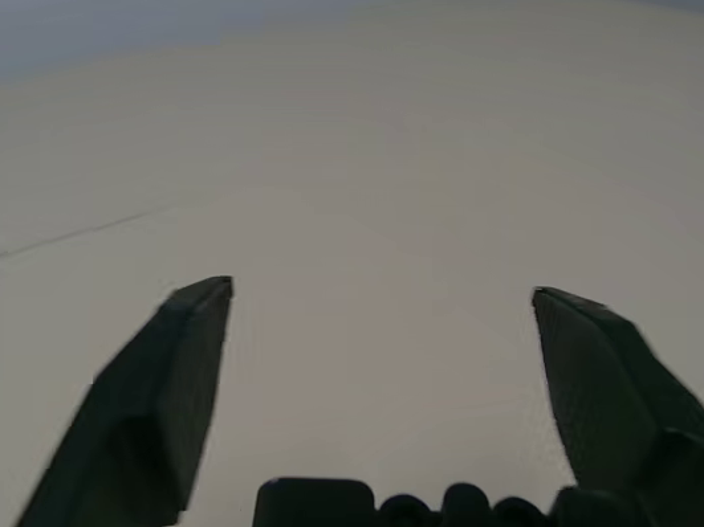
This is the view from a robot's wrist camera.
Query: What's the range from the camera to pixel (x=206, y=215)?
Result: ~42.1 cm.
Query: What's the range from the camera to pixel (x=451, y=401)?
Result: ~25.0 cm.
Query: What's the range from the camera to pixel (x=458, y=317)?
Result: ~29.6 cm.
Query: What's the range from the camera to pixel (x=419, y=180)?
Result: ~42.7 cm.
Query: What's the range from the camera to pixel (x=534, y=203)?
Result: ~38.4 cm.
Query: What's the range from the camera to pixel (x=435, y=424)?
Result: ~24.0 cm.
